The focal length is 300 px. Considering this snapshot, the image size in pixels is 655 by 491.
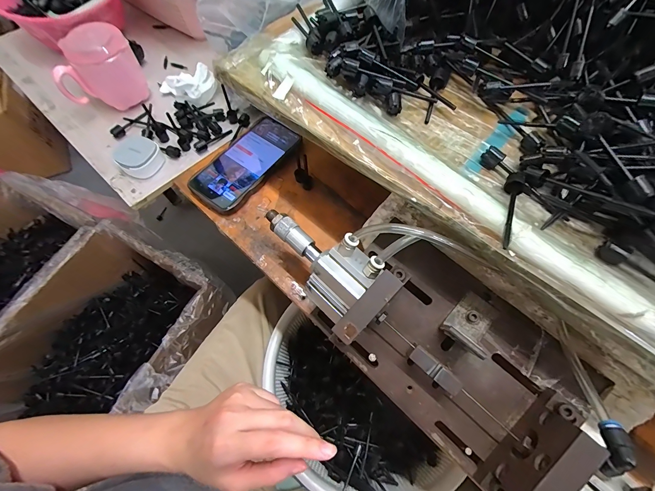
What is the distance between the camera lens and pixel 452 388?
0.26 meters

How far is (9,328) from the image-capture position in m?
0.59

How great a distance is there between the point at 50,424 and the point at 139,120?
40.2cm

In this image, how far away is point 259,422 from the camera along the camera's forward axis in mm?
239

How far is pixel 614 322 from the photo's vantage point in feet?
0.68

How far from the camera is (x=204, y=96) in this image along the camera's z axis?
1.530ft

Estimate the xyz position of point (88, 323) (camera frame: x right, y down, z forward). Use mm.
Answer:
(-575, 186, 720)

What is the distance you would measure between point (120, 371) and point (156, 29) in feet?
2.27

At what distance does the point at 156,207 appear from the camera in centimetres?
117.4

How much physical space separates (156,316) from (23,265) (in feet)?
1.08

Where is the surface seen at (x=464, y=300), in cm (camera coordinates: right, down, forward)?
(13.6, 5.5, 29.7)

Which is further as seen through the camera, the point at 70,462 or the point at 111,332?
the point at 111,332

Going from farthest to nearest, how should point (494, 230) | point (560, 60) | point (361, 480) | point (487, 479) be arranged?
1. point (361, 480)
2. point (560, 60)
3. point (487, 479)
4. point (494, 230)

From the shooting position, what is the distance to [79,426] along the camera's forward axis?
28.6cm

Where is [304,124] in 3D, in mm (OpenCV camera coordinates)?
(-23, -119, 294)

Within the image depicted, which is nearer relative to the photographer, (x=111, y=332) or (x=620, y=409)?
(x=620, y=409)

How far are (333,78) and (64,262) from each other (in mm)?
698

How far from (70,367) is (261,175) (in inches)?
25.07

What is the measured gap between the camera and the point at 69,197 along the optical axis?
0.84 metres

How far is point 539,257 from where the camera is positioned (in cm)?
21.8

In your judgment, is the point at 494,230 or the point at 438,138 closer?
the point at 494,230

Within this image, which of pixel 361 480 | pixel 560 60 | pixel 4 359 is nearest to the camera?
pixel 560 60

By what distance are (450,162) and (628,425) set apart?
294 millimetres
